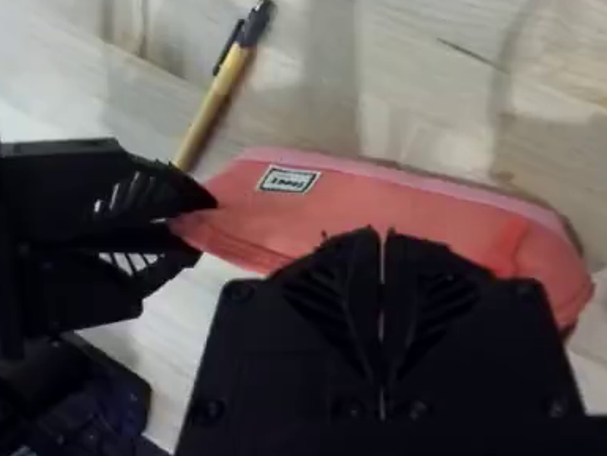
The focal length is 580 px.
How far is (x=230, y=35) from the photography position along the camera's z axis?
14.11 inches

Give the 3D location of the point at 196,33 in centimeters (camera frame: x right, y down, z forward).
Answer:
(-6.8, -12.6, 38.0)

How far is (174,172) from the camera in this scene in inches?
12.23

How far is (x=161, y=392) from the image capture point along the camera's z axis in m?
0.546

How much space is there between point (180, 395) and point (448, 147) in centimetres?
34.5

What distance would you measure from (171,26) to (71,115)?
0.130 m

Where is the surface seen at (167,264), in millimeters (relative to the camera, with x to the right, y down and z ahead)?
(-71, 19, 322)

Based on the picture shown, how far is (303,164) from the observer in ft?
1.141

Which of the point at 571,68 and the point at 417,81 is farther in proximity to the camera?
the point at 417,81

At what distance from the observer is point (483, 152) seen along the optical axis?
311 millimetres

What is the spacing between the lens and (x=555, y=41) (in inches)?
10.67

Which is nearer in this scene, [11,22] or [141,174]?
[141,174]

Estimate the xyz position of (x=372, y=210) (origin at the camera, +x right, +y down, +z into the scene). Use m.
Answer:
(0.037, -0.009, 0.305)

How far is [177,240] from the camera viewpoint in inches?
12.54

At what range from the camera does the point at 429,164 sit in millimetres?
330

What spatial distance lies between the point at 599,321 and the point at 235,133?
10.10 inches

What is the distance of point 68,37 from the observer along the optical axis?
1.440 feet

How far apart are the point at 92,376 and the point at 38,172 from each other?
13.98 inches

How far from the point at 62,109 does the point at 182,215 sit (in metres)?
0.212

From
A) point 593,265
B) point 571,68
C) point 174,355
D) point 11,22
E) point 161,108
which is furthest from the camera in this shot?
point 174,355

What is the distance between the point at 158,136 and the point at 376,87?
0.177 meters

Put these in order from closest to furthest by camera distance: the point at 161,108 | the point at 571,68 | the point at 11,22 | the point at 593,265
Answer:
1. the point at 571,68
2. the point at 593,265
3. the point at 161,108
4. the point at 11,22

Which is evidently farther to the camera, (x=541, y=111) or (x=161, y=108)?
(x=161, y=108)
